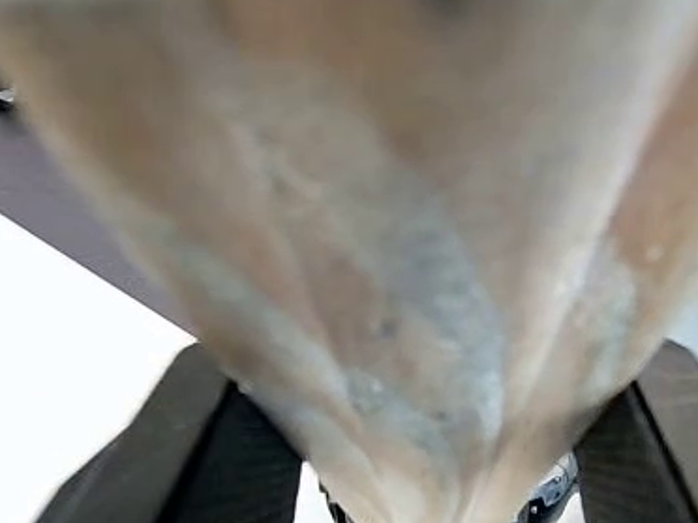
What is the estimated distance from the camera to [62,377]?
1.715 feet

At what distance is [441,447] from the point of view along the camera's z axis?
0.065 meters

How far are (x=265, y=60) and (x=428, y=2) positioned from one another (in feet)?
0.042

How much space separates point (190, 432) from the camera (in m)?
0.063

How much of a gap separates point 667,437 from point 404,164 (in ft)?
0.131

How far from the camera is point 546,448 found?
0.229 feet

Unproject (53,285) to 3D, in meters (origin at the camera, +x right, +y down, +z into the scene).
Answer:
(-0.308, 0.027, 0.654)

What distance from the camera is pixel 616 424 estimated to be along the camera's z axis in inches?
2.47

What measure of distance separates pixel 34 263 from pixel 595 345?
717mm

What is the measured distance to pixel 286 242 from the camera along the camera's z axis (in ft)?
0.171

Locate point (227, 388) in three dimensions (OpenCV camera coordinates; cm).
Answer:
(-1.4, 1.5, 6.8)

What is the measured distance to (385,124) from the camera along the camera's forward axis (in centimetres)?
4.5

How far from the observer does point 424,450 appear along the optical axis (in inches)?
2.61

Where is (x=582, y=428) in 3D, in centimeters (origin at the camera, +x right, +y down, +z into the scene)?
(3.0, 2.2, 6.9)

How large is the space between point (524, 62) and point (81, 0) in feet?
0.109

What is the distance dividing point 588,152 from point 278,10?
2.6 cm

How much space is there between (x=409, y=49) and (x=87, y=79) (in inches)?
0.99

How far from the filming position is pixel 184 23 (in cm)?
4.5
